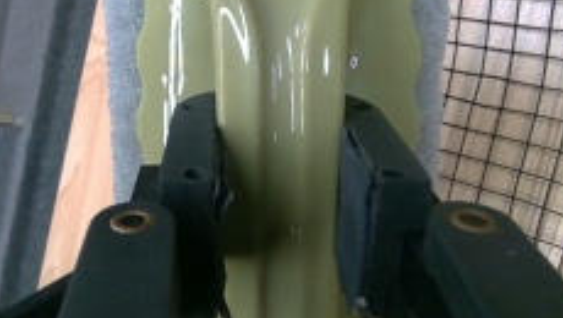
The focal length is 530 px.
**Question:** camera to the spot at pixel x=468, y=165 distance pls
**Answer:** 0.266 metres

**Question:** What distance is the spot at pixel x=383, y=316 from the camera at?
**Answer:** 0.088 metres

**Question:** The spot at pixel x=336, y=272 — depth?
**Answer:** 0.096 metres

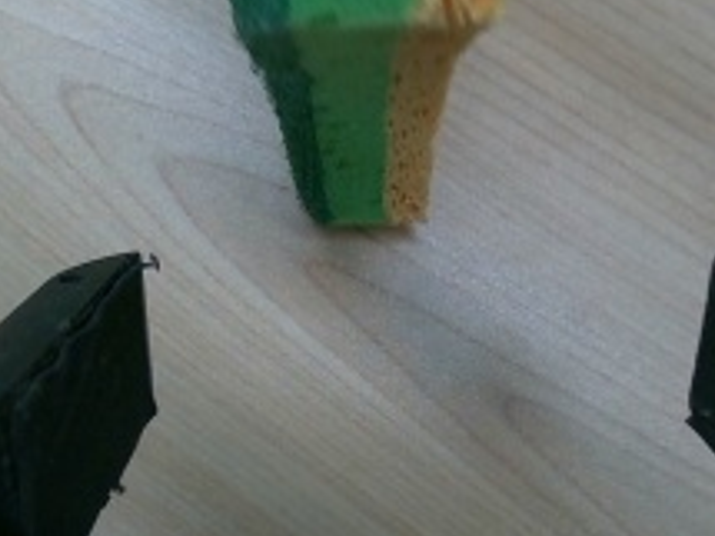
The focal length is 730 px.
**Question:** camera to the spot at pixel x=264, y=457 distance pls
**Answer:** 0.150 metres

**Question:** What distance is the sponge at x=360, y=31 from the camera at?
**Answer:** 0.067 metres

**Question:** The spot at pixel x=533, y=24 — depth?
**Answer:** 0.165 metres

